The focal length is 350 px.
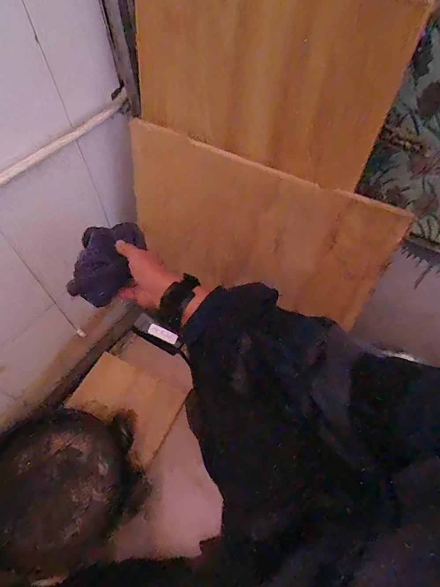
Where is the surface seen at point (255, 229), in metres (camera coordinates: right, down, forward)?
(0.062, -0.113, 0.623)

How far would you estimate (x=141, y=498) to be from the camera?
2.657 ft

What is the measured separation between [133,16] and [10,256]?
19.81 inches

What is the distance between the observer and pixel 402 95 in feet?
1.44

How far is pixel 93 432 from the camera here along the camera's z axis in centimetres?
84.8

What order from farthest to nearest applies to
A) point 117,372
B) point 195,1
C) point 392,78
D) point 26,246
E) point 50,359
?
point 117,372 > point 50,359 > point 26,246 > point 195,1 > point 392,78

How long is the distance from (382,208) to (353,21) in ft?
0.75

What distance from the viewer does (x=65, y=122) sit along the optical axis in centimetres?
57.7

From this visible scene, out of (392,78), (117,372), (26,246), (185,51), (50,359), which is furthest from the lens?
(117,372)

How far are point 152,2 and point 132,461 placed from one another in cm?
89.8

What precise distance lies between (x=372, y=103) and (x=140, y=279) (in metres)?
0.39

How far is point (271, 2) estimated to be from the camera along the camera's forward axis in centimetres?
44.1

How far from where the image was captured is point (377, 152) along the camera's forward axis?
49.0cm

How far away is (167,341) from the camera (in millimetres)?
452

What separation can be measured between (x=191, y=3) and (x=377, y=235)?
411 millimetres

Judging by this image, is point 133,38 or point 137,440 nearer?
point 133,38

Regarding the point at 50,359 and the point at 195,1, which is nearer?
the point at 195,1

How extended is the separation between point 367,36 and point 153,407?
0.84 metres

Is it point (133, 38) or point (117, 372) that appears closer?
point (133, 38)

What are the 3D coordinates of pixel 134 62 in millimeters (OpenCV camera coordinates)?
(-145, -391, 596)

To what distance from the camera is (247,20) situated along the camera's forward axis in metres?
0.46

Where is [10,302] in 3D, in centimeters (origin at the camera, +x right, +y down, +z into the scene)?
(-45.0, 2.0, 75.6)

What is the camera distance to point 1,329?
0.75 m
